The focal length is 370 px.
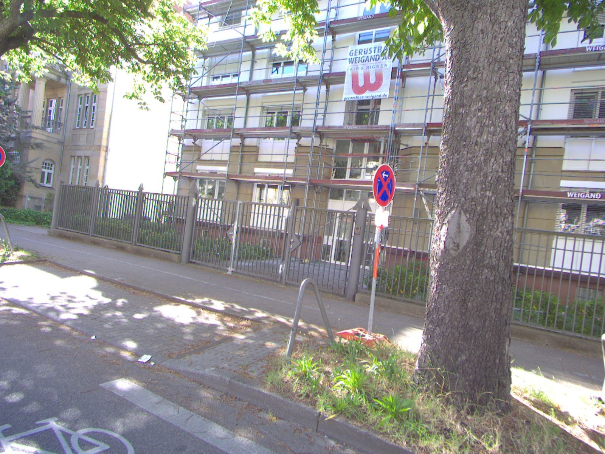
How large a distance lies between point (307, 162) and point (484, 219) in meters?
13.3

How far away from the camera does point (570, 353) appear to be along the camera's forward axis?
607 centimetres

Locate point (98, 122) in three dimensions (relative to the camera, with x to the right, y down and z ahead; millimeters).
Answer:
(-12978, -6361, 24130)

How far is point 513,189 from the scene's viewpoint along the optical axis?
10.3 feet

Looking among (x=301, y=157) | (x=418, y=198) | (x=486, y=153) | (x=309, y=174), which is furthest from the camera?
(x=301, y=157)

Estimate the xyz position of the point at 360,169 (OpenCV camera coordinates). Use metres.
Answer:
(2.60, -2.46, 16.68)

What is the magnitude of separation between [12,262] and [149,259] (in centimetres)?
357

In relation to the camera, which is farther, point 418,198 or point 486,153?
point 418,198

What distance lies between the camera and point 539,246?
263 inches

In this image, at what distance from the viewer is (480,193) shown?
3.16 metres

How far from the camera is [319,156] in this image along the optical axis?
1538 centimetres

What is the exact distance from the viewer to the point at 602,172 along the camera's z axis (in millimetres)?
10971

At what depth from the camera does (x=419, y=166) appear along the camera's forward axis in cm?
1370

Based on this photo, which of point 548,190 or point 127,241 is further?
point 127,241

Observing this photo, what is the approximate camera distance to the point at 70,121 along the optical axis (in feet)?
84.8

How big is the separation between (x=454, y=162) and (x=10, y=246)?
11763 mm

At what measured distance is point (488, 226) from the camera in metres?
3.14

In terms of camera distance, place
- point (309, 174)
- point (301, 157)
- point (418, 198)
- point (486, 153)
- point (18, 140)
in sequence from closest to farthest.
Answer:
point (486, 153)
point (418, 198)
point (309, 174)
point (301, 157)
point (18, 140)

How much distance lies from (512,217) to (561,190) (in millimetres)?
10563

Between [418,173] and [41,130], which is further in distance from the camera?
[41,130]

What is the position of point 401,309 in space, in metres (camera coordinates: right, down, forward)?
(2.09, 1.66, 7.76)

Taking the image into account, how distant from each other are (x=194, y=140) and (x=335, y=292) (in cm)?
1329

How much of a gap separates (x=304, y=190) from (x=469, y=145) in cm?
1299
